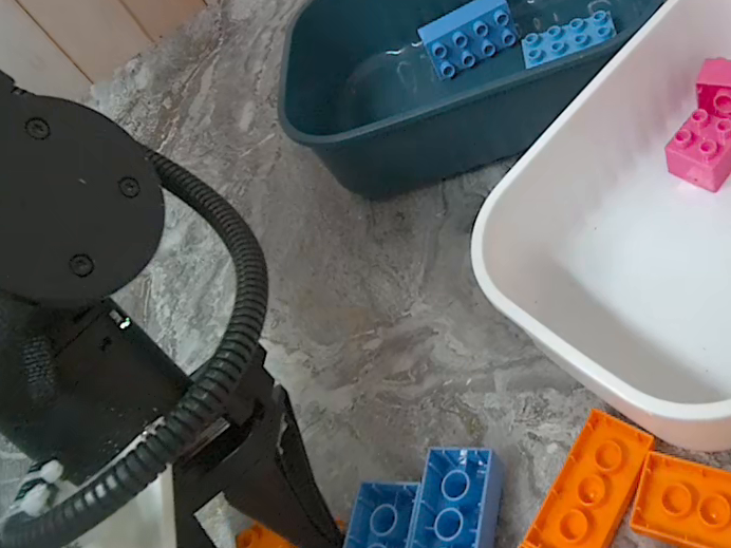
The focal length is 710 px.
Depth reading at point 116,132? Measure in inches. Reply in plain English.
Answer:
The z-distance from the camera to point 116,132 is 9.3 in.
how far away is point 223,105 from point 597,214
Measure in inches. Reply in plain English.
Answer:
The Euclidean distance from point 597,214 to point 223,105 measures 13.7 in.
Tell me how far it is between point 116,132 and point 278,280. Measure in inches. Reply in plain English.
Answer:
Point 116,132 and point 278,280 are 9.5 in apart.
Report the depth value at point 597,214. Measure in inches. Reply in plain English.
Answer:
The scene depth at point 597,214 is 14.8 in.
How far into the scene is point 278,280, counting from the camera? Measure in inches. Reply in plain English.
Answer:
The estimated depth of point 278,280 from the camera is 18.6 in.
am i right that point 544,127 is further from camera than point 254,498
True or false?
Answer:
True.
